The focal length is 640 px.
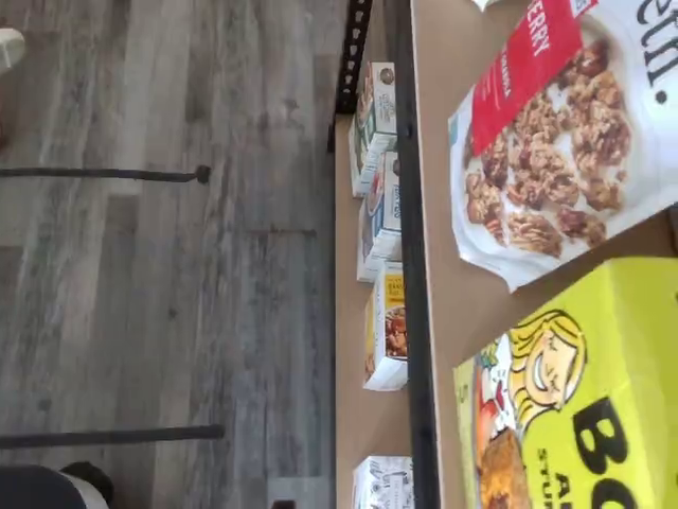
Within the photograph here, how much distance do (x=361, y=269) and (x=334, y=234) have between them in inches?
6.83

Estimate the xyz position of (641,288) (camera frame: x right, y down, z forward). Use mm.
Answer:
(88, 7, 193)

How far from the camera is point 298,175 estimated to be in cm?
120.8

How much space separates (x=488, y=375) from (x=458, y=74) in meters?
0.21

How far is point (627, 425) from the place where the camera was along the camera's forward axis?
0.602 ft

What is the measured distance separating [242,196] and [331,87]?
1.011 feet

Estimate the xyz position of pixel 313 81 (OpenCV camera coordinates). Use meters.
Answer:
(-0.071, -0.375, 1.300)

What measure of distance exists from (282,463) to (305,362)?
165mm

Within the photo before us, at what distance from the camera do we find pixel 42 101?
1.22 m

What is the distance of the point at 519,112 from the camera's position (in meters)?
0.30

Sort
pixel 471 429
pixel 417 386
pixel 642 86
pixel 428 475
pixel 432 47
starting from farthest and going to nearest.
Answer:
pixel 432 47
pixel 417 386
pixel 428 475
pixel 471 429
pixel 642 86

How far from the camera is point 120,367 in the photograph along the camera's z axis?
1.04m

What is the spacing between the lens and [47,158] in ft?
3.85

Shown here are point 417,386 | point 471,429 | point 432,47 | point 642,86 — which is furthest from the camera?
point 432,47

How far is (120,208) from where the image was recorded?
3.764 ft

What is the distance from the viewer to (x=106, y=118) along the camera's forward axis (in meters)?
1.22

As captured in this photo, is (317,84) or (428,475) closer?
(428,475)

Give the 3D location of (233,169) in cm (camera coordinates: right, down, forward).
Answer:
(-21.5, -18.2, 120.0)

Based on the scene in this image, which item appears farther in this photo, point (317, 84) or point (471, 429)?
point (317, 84)

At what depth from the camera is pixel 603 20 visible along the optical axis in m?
0.25

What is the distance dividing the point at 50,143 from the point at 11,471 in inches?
28.33

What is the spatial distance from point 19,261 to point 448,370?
0.97 metres
